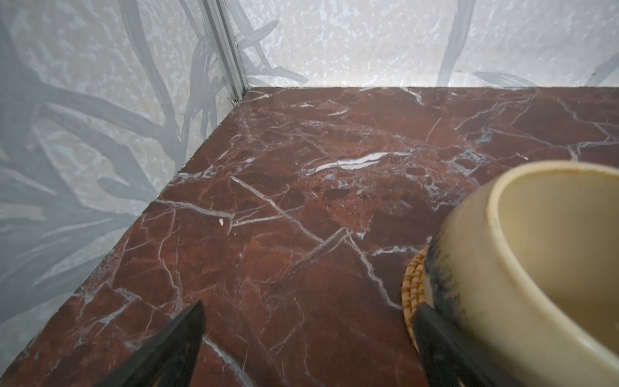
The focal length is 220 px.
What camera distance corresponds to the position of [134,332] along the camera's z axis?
0.162 metres

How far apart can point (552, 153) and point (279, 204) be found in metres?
0.293

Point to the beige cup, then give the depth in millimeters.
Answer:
[536, 267], 131 millimeters

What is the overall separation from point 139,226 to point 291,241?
16.7 centimetres

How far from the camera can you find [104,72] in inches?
9.85

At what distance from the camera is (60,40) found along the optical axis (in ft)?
0.700

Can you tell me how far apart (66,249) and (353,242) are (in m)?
0.300

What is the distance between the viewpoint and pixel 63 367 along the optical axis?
0.503 ft

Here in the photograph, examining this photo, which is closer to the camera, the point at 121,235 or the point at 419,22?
the point at 121,235

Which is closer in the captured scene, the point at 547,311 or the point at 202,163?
the point at 547,311

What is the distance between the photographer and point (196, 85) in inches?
14.77

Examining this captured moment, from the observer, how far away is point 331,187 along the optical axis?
0.767 ft

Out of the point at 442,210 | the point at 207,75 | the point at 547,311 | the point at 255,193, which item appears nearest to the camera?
the point at 547,311

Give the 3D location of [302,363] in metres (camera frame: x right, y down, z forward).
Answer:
(-0.004, 0.102, 0.139)

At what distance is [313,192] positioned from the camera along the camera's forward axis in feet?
0.764

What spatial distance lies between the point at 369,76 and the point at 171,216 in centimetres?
38.1

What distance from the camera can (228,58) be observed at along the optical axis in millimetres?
417

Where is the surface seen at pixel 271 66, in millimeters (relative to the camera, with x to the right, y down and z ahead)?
(-73, -233, 431)
